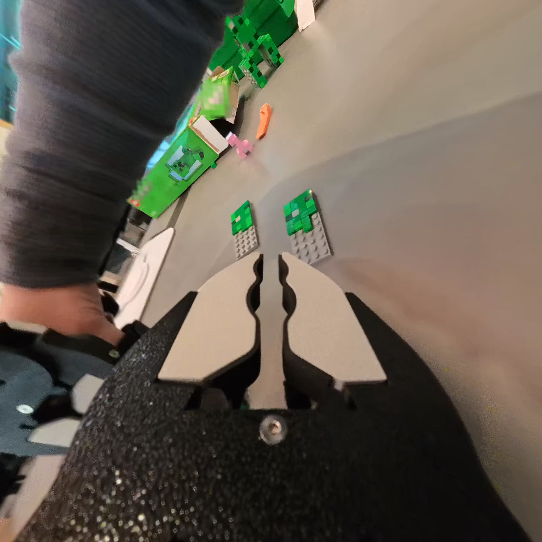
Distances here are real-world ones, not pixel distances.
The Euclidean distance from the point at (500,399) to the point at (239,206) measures 11.5 inches.
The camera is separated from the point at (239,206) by 12.2 inches.
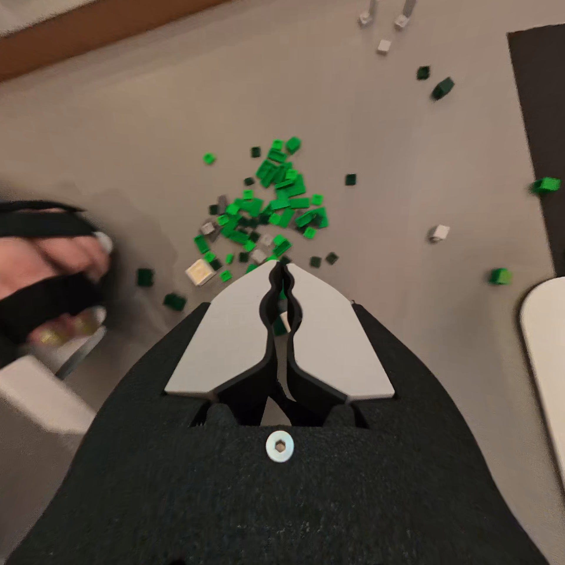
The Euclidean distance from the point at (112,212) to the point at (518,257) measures 13.6 inches.
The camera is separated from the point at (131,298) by 8.8 inches.
